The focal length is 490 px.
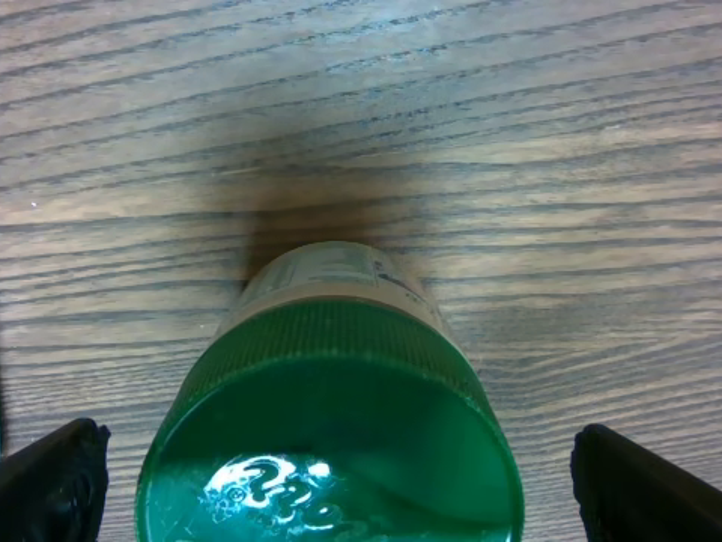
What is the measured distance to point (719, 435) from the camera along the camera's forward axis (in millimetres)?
178

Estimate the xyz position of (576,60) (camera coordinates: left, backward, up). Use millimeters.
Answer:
(-64, -144, 62)

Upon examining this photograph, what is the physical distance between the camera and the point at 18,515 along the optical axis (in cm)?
7.0

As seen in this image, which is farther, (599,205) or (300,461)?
(599,205)

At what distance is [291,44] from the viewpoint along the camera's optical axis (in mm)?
139

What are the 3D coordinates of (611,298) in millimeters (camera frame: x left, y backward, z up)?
(-83, -163, -9)

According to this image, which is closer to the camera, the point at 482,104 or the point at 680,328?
the point at 482,104

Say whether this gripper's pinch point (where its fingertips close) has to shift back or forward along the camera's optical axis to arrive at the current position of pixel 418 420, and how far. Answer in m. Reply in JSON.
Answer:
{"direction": "back", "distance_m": 0.017}

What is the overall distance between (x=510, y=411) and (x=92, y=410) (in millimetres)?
145

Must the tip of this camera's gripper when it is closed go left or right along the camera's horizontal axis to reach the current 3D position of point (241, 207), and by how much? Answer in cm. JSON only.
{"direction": "left", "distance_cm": 3.5}

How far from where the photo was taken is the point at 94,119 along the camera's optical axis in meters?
0.141

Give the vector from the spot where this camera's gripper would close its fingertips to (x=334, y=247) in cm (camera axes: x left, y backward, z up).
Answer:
(0.6, -4.9, 4.1)

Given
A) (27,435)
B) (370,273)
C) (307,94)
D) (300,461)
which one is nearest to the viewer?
(300,461)

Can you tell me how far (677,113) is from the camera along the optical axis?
0.149 metres

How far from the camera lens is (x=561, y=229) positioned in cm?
15.6

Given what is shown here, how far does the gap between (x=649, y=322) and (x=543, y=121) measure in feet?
0.255

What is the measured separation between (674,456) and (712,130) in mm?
115

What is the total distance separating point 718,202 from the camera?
156 mm

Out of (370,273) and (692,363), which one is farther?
(692,363)

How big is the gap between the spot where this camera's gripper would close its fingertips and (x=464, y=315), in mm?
78

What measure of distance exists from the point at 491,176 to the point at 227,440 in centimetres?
11.1

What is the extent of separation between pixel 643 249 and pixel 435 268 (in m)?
0.068

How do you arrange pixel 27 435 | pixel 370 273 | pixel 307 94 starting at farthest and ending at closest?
pixel 27 435, pixel 307 94, pixel 370 273

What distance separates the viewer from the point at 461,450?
78 mm

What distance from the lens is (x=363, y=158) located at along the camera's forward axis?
0.148 meters

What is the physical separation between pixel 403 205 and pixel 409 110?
0.028 m

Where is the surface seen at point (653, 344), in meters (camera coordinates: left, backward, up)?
(-0.100, -0.168, -0.025)
